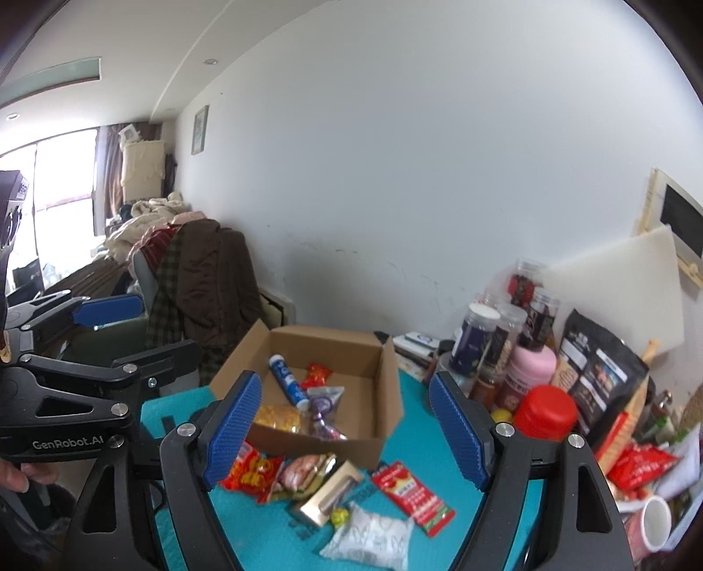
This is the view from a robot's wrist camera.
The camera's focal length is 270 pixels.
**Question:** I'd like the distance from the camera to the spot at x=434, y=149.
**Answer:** 0.554 meters

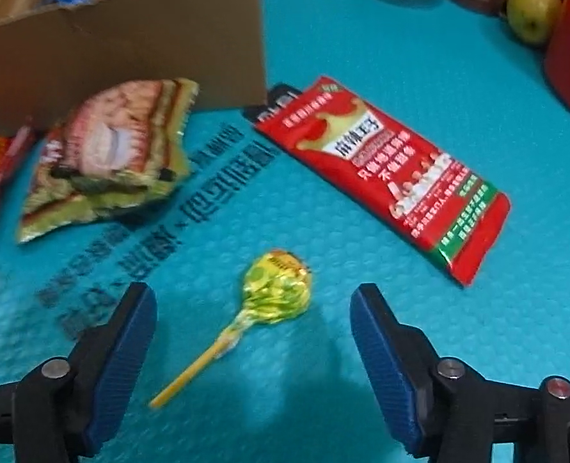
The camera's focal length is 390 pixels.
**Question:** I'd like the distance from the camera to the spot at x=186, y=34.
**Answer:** 0.165 meters

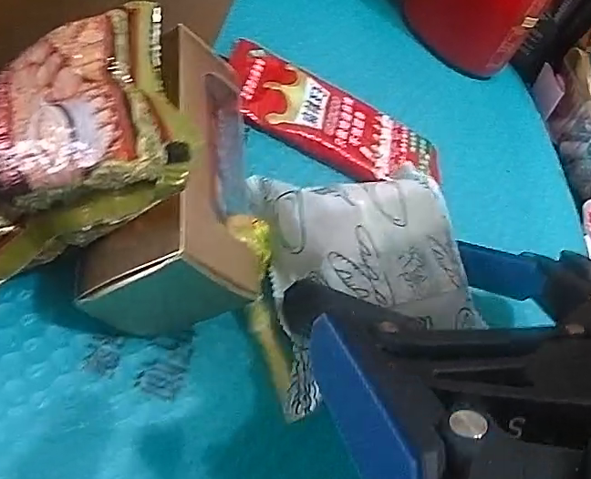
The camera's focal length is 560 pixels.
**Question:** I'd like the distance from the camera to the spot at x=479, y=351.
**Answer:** 0.145 meters

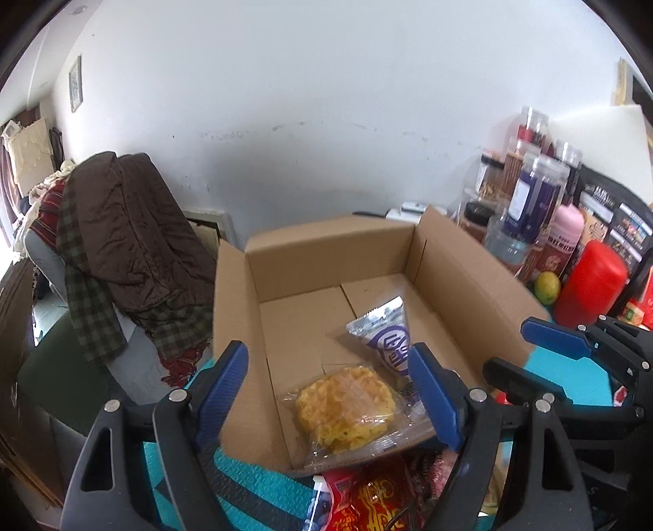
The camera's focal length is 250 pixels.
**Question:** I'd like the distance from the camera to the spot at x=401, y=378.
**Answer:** 0.219 meters

